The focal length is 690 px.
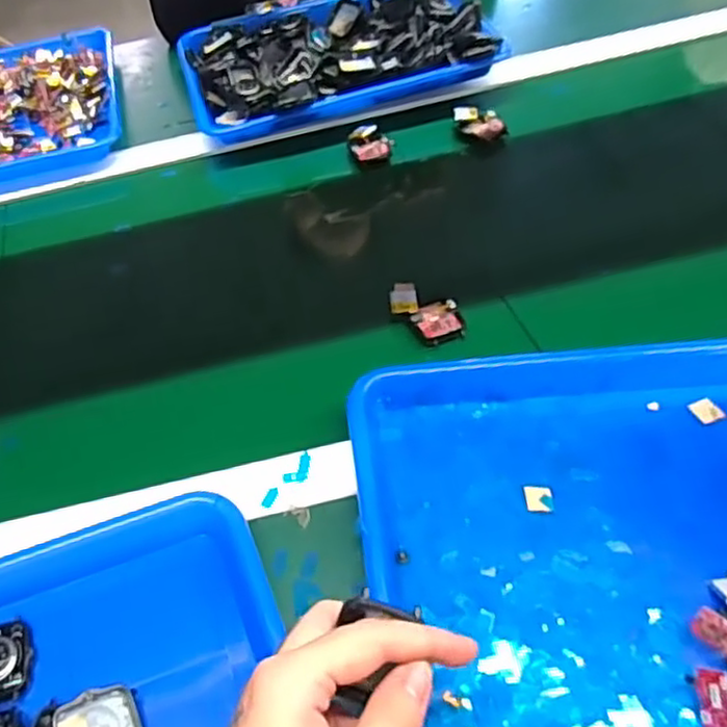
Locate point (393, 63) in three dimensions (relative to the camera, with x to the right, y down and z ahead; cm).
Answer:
(2.2, -30.6, 71.9)

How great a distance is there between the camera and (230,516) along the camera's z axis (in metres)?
0.408

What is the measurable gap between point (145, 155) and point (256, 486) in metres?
0.435

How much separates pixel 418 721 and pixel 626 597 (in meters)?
0.186

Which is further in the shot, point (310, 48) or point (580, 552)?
point (310, 48)

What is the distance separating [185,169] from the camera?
2.285ft

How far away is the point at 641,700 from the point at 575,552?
7.9 centimetres

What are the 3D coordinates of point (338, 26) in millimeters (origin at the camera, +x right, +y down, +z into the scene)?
(-36, -379, 781)

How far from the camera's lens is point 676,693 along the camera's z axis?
0.379 m

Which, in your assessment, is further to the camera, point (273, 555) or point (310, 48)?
point (310, 48)

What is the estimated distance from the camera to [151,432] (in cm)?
65.4

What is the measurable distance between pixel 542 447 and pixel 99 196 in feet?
1.617

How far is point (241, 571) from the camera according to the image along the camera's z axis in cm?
39.7

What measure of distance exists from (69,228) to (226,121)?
0.196 m

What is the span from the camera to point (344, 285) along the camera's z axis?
106.3cm

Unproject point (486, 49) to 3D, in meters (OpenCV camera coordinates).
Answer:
(0.112, -0.313, 0.720)

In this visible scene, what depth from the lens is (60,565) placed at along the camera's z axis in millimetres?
392

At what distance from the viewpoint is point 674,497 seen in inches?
17.85

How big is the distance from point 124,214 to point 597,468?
1.560 ft

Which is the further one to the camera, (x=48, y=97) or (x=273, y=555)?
(x=48, y=97)

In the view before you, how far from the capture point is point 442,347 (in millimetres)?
531
